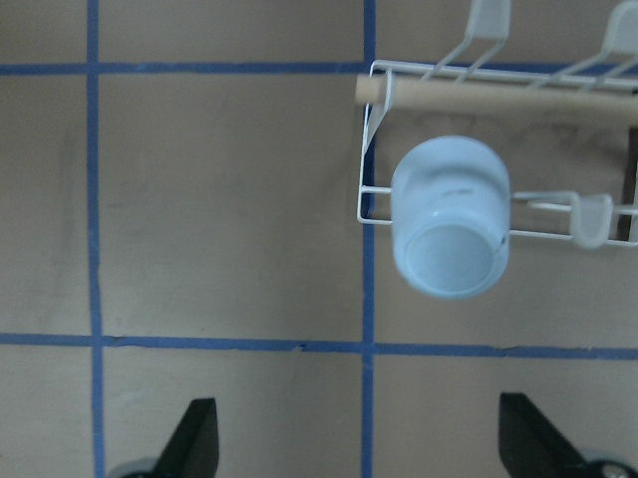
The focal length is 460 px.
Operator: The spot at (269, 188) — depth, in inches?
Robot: 15 in.
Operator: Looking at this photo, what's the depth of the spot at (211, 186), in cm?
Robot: 40 cm.
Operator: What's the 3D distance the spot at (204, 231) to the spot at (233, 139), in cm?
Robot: 8 cm.
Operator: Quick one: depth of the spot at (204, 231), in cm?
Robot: 40 cm.
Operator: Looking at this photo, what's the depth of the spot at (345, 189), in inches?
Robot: 15 in.
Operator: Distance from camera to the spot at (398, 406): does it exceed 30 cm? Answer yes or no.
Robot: Yes.
